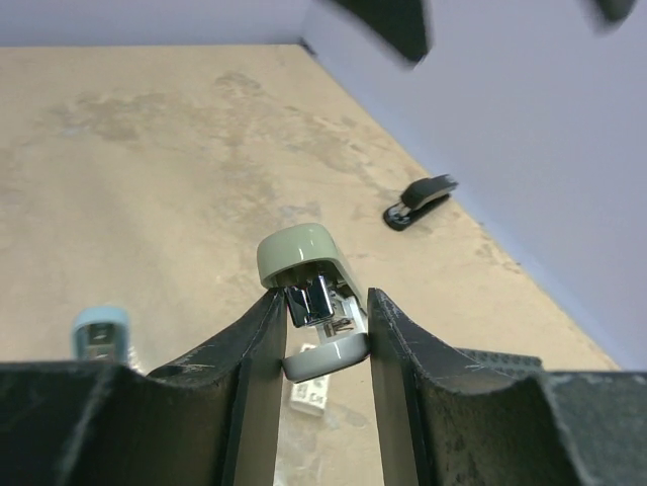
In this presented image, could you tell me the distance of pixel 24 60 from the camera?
459mm

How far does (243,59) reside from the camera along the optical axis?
0.642 m

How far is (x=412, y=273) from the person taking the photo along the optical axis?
0.489 metres

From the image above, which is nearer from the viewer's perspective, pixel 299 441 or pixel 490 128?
pixel 299 441

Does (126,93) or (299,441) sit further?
(126,93)

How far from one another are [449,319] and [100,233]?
1.243 ft

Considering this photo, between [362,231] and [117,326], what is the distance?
0.329m

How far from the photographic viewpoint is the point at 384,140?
2.150 ft

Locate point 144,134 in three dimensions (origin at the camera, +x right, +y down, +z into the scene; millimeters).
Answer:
(-218, -134, 460)

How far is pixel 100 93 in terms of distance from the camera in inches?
18.60

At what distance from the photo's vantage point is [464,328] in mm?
466

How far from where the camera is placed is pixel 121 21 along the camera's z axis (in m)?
0.550

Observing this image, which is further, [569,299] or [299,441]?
[569,299]

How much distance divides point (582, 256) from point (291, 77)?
0.527 metres

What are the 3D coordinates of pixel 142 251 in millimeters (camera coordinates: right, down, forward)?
(-177, 2, 370)

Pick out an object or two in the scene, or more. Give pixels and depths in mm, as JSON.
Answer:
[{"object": "stapler", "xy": [302, 256], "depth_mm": 132}]

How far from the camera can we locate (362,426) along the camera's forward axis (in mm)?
349

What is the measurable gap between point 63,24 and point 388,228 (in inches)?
19.54
